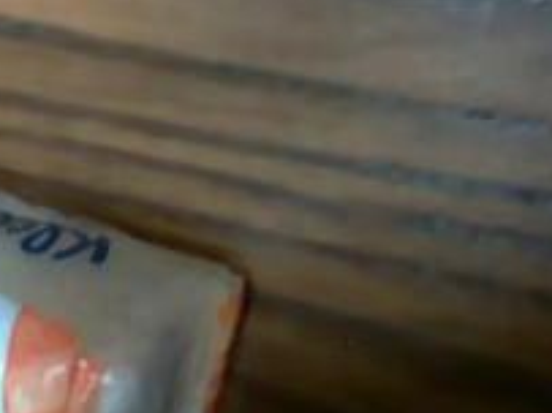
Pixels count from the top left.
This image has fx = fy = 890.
Query: For this image, determine the depth of the spot at pixel (167, 186). I need it in millimeters. Return JSON.
Result: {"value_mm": 88}
Query: How far from the camera would you say the spot at pixel (140, 379) is? I need it in millimeters. Return JSON.
Result: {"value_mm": 75}
Query: Not the pixel distance, the real one: how far is the spot at pixel (58, 300) from the spot at pixel (520, 302)? I need it in millimeters. Return JSON.
Result: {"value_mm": 39}
Query: What's the depth to the spot at pixel (112, 297)? I need it in millimeters. Return JSON.
Result: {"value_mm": 78}
Query: how far the spot at pixel (112, 297) from the spot at pixel (167, 186)
I need it in millimeters. Return JSON.
Result: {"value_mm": 14}
Query: What's the camera depth reading for the spot at pixel (58, 300)? I need it in millimeters. Return JSON.
Result: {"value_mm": 77}
